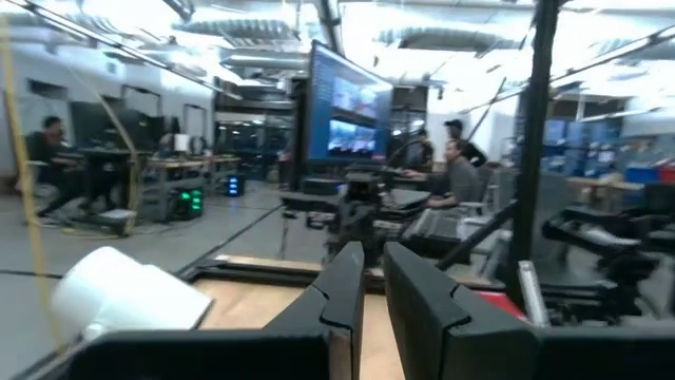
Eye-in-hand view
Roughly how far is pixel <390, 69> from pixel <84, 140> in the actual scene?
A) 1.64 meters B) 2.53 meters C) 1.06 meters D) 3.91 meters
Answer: D
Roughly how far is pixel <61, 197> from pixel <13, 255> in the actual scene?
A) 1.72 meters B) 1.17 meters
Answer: B
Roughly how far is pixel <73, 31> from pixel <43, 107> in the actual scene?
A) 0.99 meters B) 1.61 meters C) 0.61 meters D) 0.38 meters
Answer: A
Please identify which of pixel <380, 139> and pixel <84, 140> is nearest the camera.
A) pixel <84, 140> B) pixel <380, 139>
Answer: B
